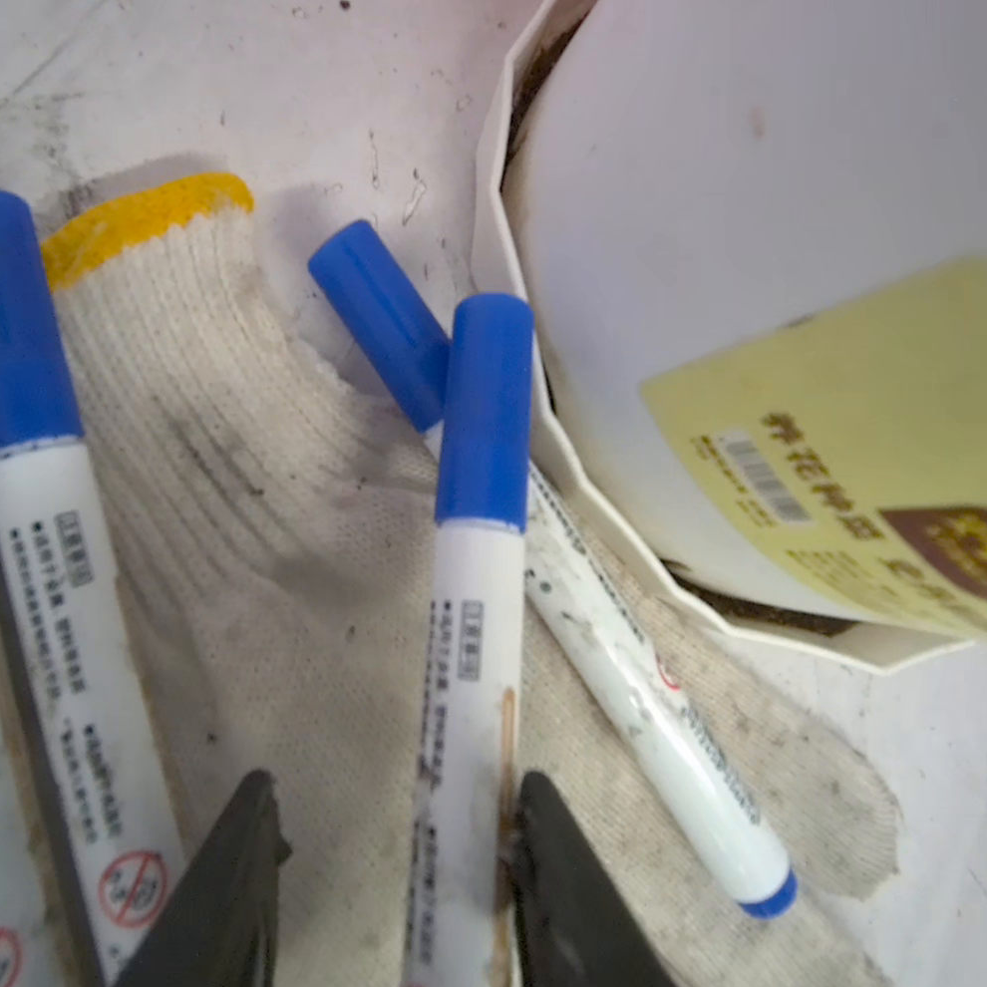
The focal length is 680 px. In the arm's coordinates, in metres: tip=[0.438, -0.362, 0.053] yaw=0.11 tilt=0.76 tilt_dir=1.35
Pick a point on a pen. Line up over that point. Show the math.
Pen: pixel (465, 669)
Spot straight below the gripper: (398, 819)
Gap right in the image ≈ 0.004 m
Gap up in the image ≈ 0.020 m
Image right, in the arm's axes = (cos(yaw), sin(yaw)) = (cos(0.11), sin(0.11)) = (0.994, 0.110)
Image up, in the arm's axes = (-sin(yaw), cos(yaw)) = (-0.110, 0.994)
Move = gap right × image right + gap up × image up = 0.004 × (0.994, 0.110) + 0.020 × (-0.110, 0.994) = (0.002, 0.020) m
New position = tip + move = (0.438, -0.362) + (0.002, 0.020) = (0.440, -0.342) m
Length of the move = √(0.002² + 0.020²) = 0.02010 m
Lined up to begin with (within 0.02 m)? 0.02010 ≥ 0.02, so no
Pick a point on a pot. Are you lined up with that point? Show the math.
Pot: pixel (812, 151)
Spot straight below the gripper: (398, 819)
Gap right in the image ≈ 0.027 m
Gap up in the image ≈ 0.067 m
Image right, in the arm's axes = (cos(yaw), sin(yaw)) = (cos(0.11), sin(0.11)) = (0.994, 0.110)
Image up, in the arm's axes = (-sin(yaw), cos(yaw)) = (-0.110, 0.994)
Move = gap right × image right + gap up × image up = 0.027 × (0.994, 0.110) + 0.067 × (-0.110, 0.994) = (0.019, 0.070) m
New position = tip + move = (0.438, -0.362) + (0.019, 0.070) = (0.457, -0.292) m
Length of the move = √(0.019² + 0.070²) = 0.073 m
Lined up (within 0.02 m)? 0.073 ≥ 0.02, so no
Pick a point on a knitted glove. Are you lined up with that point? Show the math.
Knitted glove: pixel (253, 514)
Spot straight below the gripper: (398, 819)
Gap right in the image ≈ -0.021 m
Gap up in the image ≈ 0.042 m
Image right, in the arm's axes = (cos(yaw), sin(yaw)) = (cos(0.11), sin(0.11)) = (0.994, 0.110)
Image up, in the arm's axes = (-sin(yaw), cos(yaw)) = (-0.110, 0.994)
Move = gap right × image right + gap up × image up = -0.021 × (0.994, 0.110) + 0.042 × (-0.110, 0.994) = (-0.025, 0.039) m
New position = tip + move = (0.438, -0.362) + (-0.025, 0.039) = (0.413, -0.323) m
Length of the move = √((-0.025)² + 0.039²) = 0.046 m
Lined up (within 0.02 m)? 0.046 ≥ 0.02, so no
